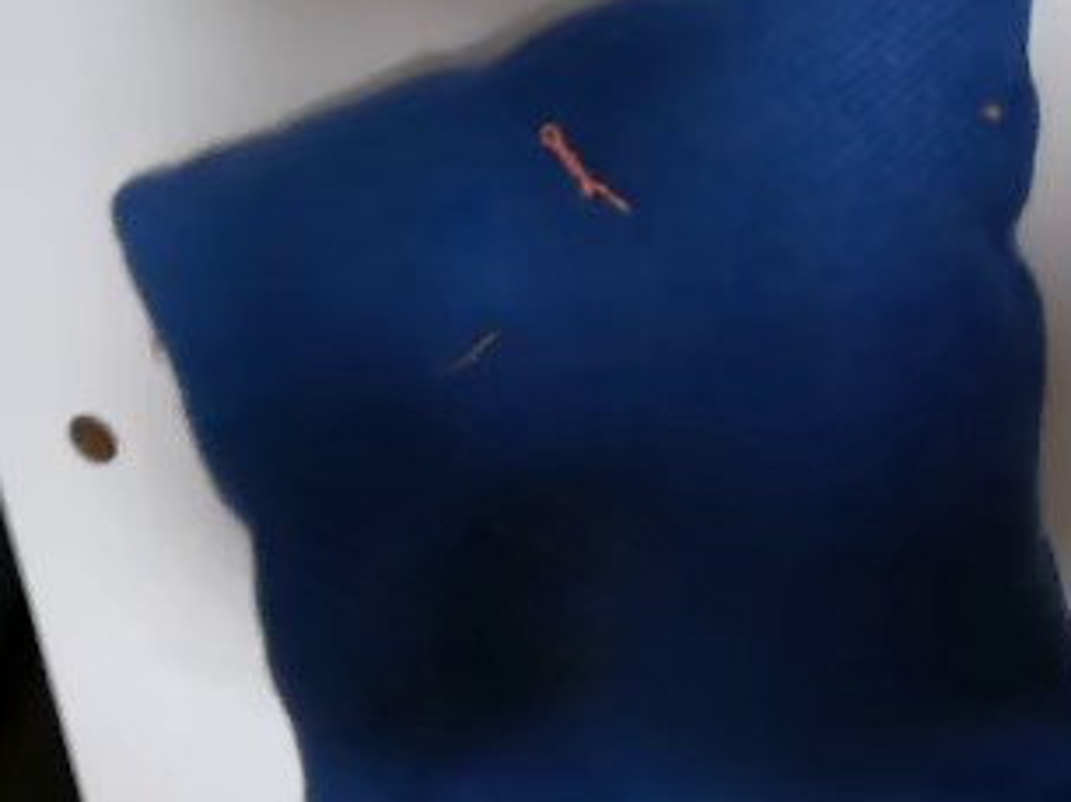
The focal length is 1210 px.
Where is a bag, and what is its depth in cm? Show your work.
Position in the image: (652, 429)
Edge pixels: (225, 493), (1042, 372)
Size in pixels = √((1042 - 225)² + (493 - 372)²) = 826 px
Actual size ≈ 10.2 cm
Depth = focal length · actual size / size in pixels = 1210 · 10.2 / 826 = 14.9 cm
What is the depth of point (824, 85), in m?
0.119
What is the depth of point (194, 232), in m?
0.152
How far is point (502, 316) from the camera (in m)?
0.139
